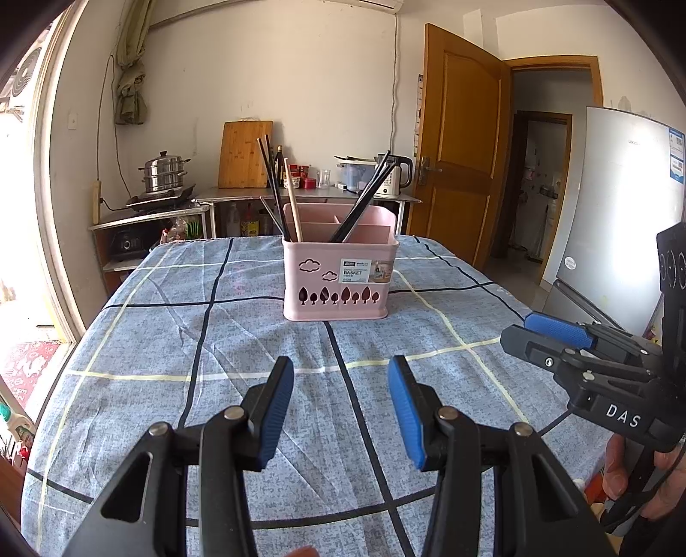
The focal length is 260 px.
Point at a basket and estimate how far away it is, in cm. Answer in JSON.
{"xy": [332, 281], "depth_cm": 33.6}
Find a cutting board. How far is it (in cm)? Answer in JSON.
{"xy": [241, 167], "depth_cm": 138.7}
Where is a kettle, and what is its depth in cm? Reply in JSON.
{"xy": [391, 186], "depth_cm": 130.1}
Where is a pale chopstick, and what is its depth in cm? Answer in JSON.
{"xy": [299, 232], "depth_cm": 30.1}
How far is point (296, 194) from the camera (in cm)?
128.0
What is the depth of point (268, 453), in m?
0.070
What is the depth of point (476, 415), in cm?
22.1
